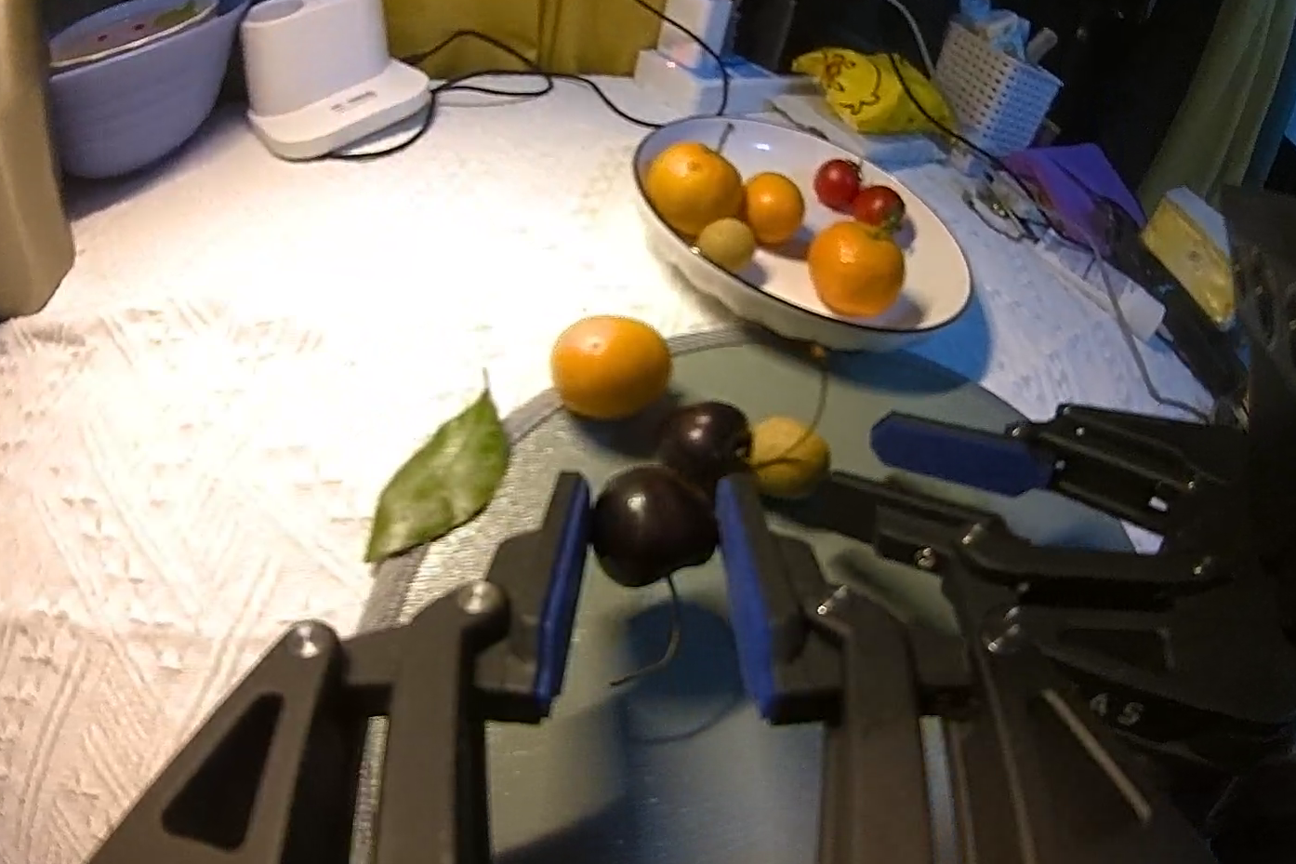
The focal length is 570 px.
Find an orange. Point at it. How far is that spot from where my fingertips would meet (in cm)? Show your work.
Where the fingertips would meet: at (649, 500), depth ≈ 13.1 cm
Orange: at (610, 366), depth ≈ 16.3 cm
Forward = object depth - fingertip depth = 16.3 - 13.1 = 3.2 cm
Right of the fingertips ≈ -1.1 cm
Down from the fingertips ≈ -3.1 cm
Straight-line distance = sqrt(forward^2 + right^2 + down^2) = sqrt(3.2^2 + (-1.1)^2 + (-3.1)^2) = 4.6 cm
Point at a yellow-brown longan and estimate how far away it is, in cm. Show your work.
Position in the image: (788, 455)
Opposite edges: (781, 497), (796, 419)
Size in the image = sqrt((796 - 781)^2 + (497 - 419)^2) = 79 px
Actual size ≈ 2.4 cm
Depth = focal length * actual size / size in the image = 570 * 2.4 / 79 = 17.3 cm
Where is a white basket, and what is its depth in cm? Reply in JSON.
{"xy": [993, 81], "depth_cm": 40.6}
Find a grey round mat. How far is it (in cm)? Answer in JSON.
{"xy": [662, 804], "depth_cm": 10.6}
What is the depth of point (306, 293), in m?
0.190
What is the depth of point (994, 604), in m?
0.094
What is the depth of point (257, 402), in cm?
15.4
